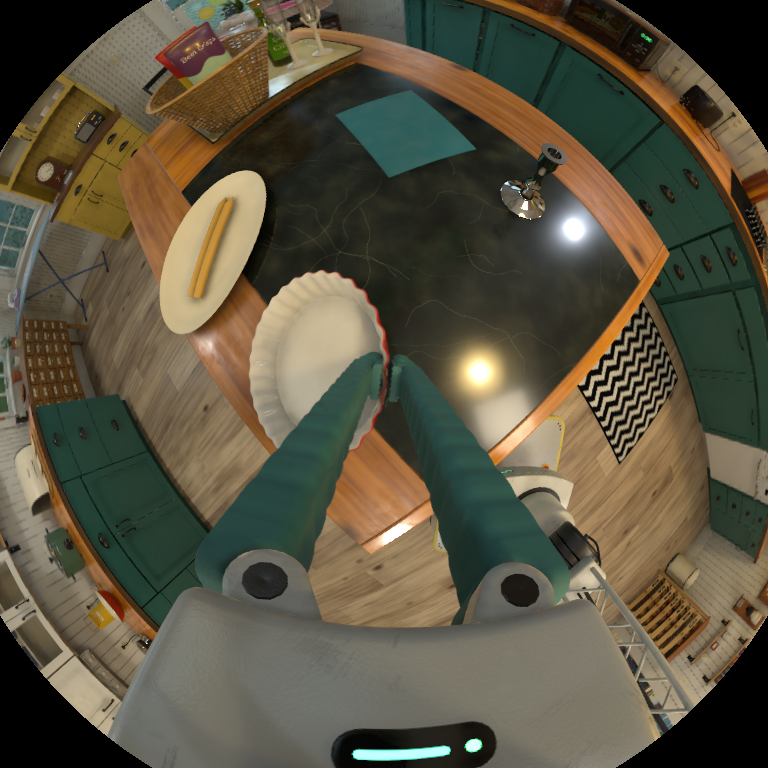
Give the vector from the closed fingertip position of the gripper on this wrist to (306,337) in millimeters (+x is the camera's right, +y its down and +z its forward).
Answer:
(-116, -59, 82)

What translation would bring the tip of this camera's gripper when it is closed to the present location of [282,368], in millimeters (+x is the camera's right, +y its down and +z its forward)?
(-165, -15, 111)

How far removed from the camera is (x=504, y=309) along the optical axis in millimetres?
385

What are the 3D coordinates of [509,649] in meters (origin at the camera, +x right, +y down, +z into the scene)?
(0.019, 0.039, 0.023)

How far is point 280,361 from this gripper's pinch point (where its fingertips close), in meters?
0.206

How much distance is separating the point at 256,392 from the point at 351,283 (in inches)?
9.27

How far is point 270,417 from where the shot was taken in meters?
0.396

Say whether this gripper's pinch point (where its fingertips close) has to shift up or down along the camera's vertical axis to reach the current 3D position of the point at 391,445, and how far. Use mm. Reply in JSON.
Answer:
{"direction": "down", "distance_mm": 107}

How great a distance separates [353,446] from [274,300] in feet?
0.807

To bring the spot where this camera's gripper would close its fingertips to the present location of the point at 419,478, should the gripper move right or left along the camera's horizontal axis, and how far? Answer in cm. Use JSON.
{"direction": "right", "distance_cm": 5.6}

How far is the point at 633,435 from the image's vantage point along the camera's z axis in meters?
1.155

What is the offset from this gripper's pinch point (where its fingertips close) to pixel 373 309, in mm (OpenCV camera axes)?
(-13, -70, -22)

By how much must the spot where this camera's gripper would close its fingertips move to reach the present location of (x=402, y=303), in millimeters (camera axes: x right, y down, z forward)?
(27, -113, 97)

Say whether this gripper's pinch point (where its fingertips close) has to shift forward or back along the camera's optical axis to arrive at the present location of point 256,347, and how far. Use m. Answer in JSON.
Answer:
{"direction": "forward", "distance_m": 0.095}

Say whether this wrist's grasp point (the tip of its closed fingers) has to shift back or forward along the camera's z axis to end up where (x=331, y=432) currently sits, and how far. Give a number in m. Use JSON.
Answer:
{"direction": "back", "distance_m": 0.184}

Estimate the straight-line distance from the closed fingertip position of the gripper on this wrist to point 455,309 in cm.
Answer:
17.5

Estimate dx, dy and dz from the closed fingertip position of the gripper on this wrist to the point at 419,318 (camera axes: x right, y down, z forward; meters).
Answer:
(0.052, -0.090, 0.097)

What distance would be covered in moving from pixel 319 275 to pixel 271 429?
0.235 metres

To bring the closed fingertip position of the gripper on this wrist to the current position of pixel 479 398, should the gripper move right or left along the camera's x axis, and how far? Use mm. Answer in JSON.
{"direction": "right", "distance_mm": 146}

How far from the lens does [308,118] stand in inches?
14.95
